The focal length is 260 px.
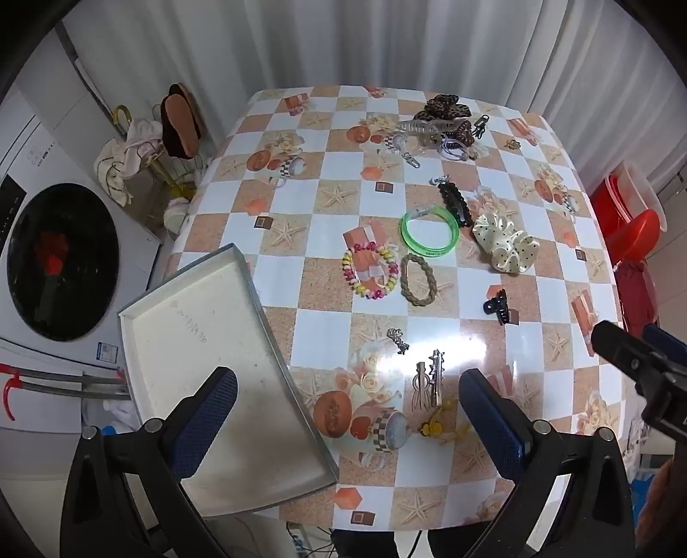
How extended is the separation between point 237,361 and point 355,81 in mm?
814

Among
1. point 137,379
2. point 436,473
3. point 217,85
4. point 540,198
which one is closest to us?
point 436,473

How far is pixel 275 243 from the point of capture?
13.11 inches

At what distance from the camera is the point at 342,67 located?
22.94 inches

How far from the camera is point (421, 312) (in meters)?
0.30

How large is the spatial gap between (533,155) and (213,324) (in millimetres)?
635

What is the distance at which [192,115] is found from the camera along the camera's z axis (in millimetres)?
587

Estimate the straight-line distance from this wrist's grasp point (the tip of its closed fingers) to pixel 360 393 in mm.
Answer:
159

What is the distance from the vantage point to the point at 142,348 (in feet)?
0.93

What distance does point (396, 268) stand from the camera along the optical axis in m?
0.31

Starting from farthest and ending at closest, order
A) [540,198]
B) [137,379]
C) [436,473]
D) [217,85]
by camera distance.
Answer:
[217,85] → [540,198] → [137,379] → [436,473]

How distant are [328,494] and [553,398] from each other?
305 mm

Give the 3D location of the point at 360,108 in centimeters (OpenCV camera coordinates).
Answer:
(2.8, -36.5, 43.2)

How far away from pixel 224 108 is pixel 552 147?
94.0 centimetres

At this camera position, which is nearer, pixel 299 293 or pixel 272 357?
pixel 272 357

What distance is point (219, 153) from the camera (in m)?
0.40

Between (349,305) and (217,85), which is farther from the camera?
(217,85)

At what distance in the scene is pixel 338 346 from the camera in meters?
0.29

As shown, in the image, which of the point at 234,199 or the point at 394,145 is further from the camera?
the point at 394,145

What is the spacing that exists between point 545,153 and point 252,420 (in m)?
0.70

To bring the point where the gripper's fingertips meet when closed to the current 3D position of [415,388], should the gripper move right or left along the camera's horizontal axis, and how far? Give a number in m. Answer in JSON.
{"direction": "right", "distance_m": 0.076}

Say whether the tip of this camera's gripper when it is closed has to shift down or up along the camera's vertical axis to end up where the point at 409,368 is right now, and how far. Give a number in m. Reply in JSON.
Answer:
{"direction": "down", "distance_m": 0.047}

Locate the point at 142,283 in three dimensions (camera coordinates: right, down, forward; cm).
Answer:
(-85.4, -3.9, 86.6)

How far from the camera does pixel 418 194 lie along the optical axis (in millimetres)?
353

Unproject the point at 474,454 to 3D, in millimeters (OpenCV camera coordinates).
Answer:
(147, 186, 237)

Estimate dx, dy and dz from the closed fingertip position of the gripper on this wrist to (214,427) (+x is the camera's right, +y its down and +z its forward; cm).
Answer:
(-4.8, 1.4, -5.1)

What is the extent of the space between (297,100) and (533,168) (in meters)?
0.50
